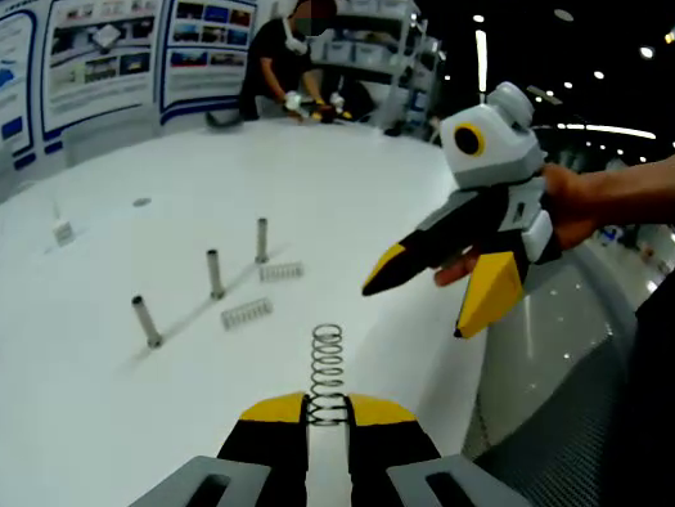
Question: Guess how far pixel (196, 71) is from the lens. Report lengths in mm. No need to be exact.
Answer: That's 1694 mm.

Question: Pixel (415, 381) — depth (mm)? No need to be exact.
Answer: Maybe 227 mm.

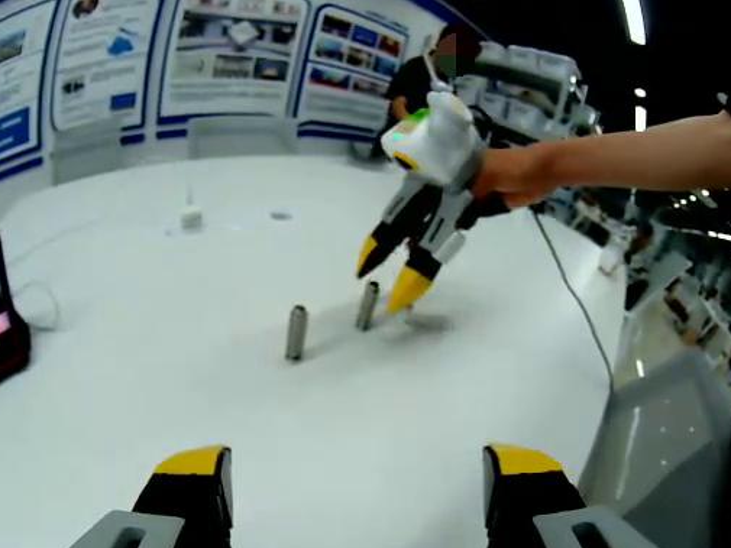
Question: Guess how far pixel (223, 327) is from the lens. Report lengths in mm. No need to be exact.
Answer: That's 278 mm.

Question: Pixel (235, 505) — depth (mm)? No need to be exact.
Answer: Maybe 141 mm.

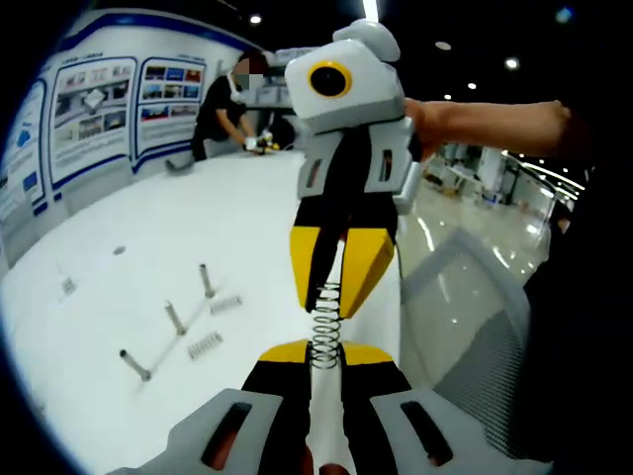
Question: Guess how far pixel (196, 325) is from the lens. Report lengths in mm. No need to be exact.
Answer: That's 236 mm.

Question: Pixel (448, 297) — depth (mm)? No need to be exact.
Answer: Maybe 286 mm.

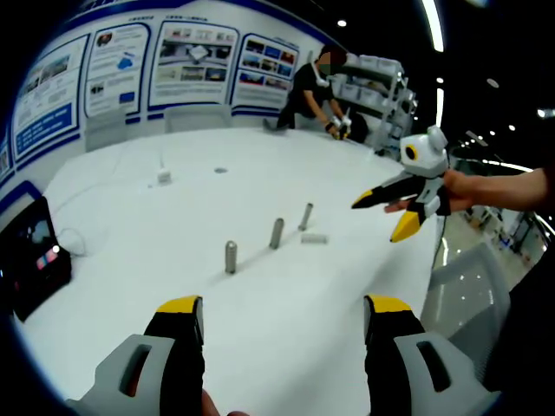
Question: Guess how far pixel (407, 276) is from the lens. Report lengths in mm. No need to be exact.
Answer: That's 292 mm.

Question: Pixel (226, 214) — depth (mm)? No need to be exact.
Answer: Maybe 348 mm.

